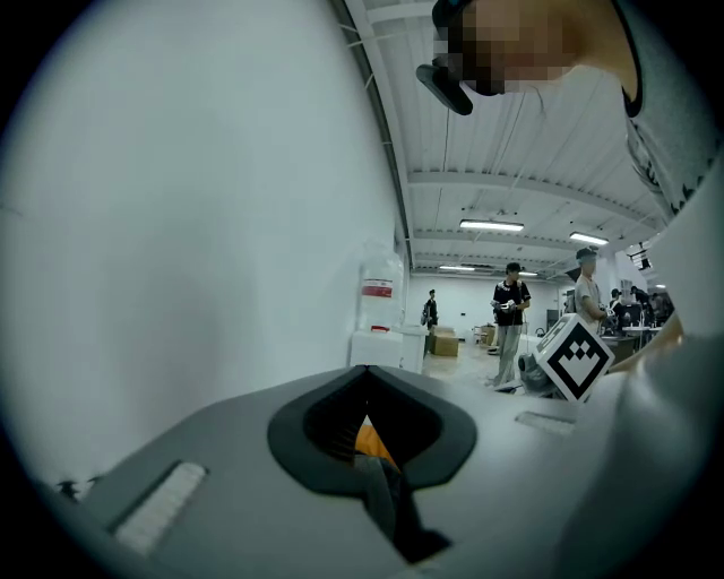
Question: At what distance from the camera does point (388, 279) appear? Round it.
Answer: 1.0 m

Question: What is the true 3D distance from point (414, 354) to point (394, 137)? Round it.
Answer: 2.3 m

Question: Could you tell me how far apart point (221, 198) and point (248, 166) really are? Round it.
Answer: 0.1 m

